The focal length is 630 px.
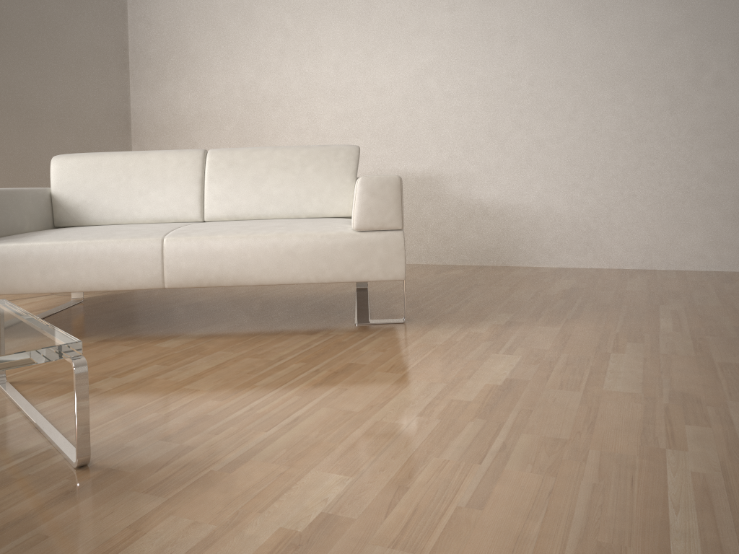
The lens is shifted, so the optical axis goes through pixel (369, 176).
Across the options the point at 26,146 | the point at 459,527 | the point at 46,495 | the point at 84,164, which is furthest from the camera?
the point at 26,146

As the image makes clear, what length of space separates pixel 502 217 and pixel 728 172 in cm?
126

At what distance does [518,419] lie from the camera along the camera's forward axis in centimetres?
145

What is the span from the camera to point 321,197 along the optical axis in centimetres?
293

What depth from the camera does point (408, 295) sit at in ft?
10.00

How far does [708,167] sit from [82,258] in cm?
315

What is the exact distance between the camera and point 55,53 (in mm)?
4541

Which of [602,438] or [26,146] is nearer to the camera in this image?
[602,438]

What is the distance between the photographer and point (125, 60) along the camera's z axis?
515 centimetres

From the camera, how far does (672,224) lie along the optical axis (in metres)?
3.55

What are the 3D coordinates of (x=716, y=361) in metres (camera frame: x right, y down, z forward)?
(1.00, 0.54, 1.83)

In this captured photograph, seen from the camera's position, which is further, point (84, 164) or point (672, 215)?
point (672, 215)

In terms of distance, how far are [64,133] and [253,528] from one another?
4192 mm

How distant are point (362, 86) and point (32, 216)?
227cm

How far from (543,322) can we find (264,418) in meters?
1.27

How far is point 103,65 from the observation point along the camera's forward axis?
16.2 feet

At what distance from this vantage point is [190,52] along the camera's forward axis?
194 inches

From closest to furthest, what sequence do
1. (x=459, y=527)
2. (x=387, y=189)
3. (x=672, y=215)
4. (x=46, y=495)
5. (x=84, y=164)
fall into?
(x=459, y=527) < (x=46, y=495) < (x=387, y=189) < (x=84, y=164) < (x=672, y=215)

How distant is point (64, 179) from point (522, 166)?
100 inches

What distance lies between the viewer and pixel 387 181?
7.61 ft

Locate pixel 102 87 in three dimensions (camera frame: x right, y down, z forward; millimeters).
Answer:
(-2082, -688, 4921)

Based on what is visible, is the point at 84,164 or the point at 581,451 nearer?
the point at 581,451

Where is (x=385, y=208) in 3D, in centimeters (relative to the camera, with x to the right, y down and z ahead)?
(6, 12, 232)
